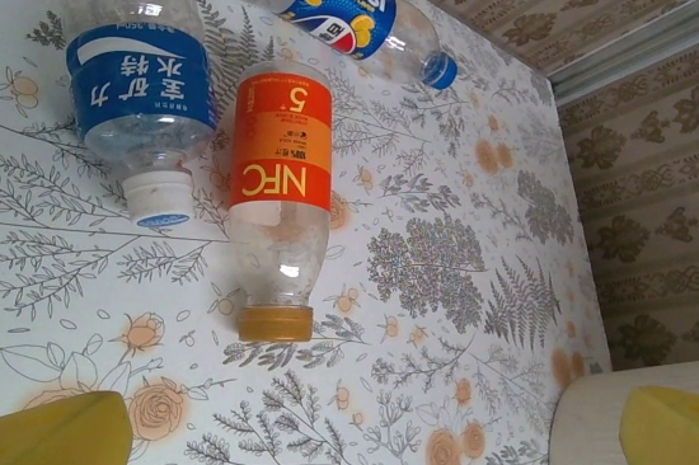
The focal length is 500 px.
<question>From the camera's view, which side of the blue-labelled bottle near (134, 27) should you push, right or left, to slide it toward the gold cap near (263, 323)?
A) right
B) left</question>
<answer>B</answer>
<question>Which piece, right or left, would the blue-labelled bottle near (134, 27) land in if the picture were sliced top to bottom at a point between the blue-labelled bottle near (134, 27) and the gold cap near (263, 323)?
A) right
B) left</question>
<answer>B</answer>
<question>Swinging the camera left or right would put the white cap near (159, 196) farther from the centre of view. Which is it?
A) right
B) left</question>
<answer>A</answer>
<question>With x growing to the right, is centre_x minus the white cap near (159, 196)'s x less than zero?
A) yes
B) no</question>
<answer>B</answer>
